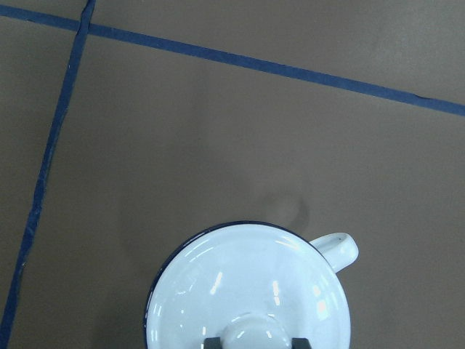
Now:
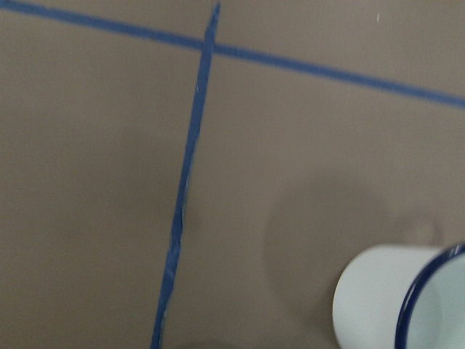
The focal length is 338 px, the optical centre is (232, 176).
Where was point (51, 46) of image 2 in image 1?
out of view
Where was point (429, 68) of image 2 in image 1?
out of view
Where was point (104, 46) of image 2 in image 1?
out of view
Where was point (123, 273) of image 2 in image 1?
out of view
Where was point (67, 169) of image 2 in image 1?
out of view
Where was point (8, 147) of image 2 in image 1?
out of view
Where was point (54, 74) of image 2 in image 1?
out of view
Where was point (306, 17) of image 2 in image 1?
out of view
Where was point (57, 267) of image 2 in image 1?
out of view
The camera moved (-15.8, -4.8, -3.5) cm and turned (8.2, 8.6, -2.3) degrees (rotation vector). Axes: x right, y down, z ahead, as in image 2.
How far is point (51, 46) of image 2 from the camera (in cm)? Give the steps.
In image 1: out of view, so can't triangulate
Depth by eye ~ 30.1 cm
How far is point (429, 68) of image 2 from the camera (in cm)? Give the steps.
In image 1: out of view, so can't triangulate
Depth by eye ~ 36.5 cm
